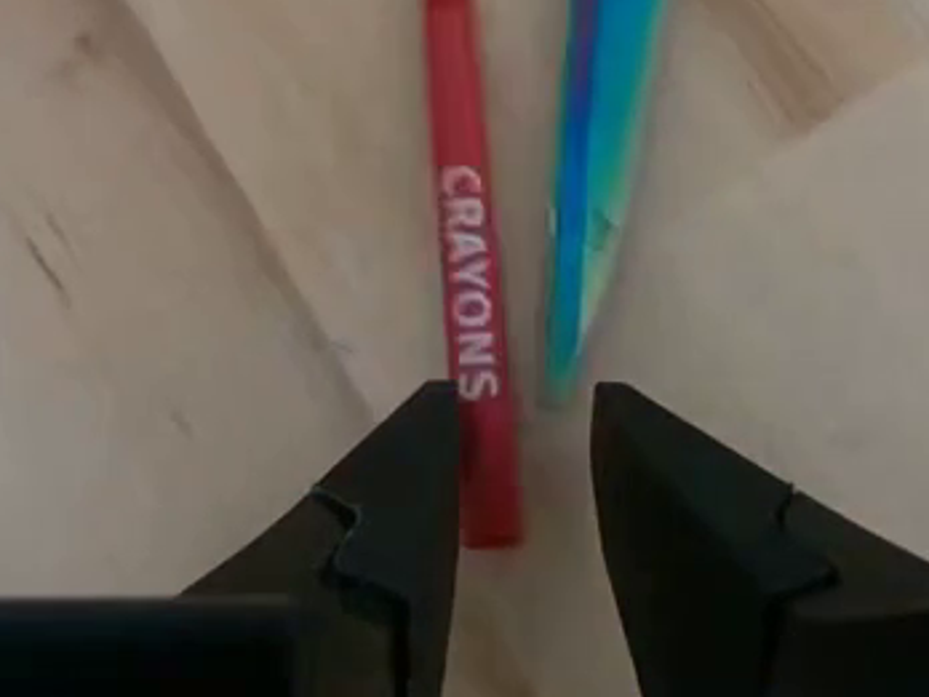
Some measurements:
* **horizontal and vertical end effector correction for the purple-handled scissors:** 1 cm right, 4 cm up.
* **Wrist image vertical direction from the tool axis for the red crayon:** Up.
